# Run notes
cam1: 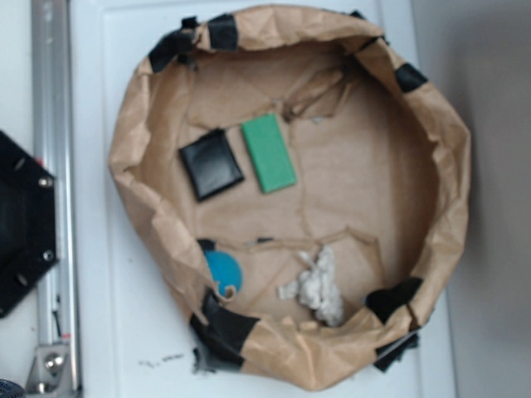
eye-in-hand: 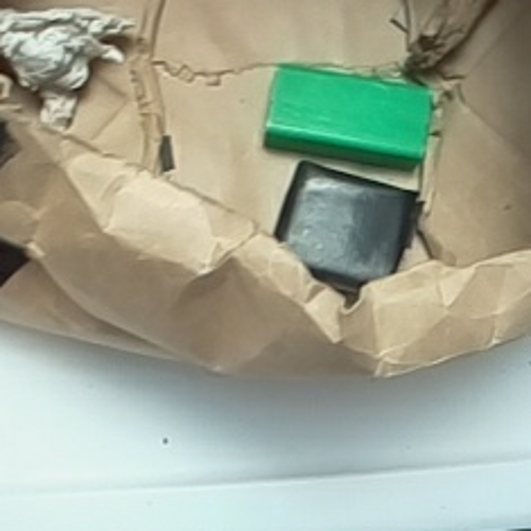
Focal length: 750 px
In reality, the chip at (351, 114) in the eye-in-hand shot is 33 millimetres wide.
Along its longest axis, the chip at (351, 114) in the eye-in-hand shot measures 62 millimetres.
